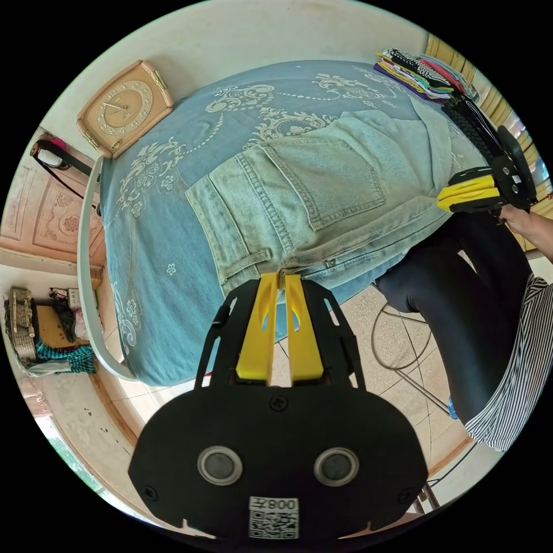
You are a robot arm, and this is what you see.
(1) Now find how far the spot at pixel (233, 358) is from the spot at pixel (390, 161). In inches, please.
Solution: 14.2 inches.
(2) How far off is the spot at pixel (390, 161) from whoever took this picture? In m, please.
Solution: 0.200 metres.
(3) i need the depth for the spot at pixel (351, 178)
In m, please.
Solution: 0.204 metres.
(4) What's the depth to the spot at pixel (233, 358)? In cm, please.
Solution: 6.6 centimetres.
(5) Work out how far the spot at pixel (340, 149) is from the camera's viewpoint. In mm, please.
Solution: 208 millimetres.
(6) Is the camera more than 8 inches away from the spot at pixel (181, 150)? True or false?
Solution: True.
